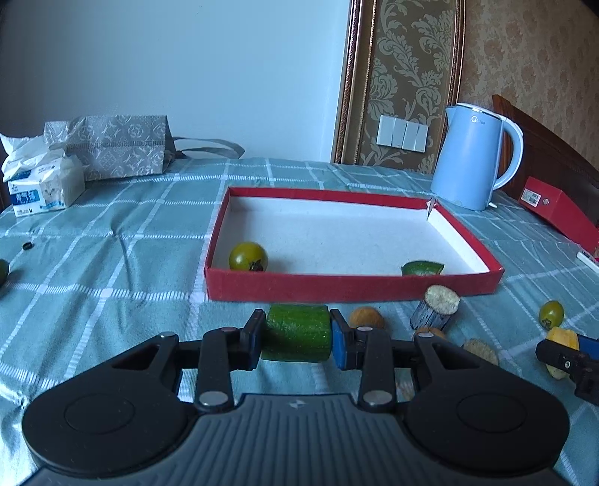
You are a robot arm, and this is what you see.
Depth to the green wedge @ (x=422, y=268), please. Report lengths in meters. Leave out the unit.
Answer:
0.253
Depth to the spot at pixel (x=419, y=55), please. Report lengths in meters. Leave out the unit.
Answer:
0.624
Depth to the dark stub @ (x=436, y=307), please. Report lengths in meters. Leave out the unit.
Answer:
0.204
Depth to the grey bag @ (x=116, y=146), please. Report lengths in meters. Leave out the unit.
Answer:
0.434
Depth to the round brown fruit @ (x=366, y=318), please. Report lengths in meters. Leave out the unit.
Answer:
0.200
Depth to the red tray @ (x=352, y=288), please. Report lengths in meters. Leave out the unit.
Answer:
0.227
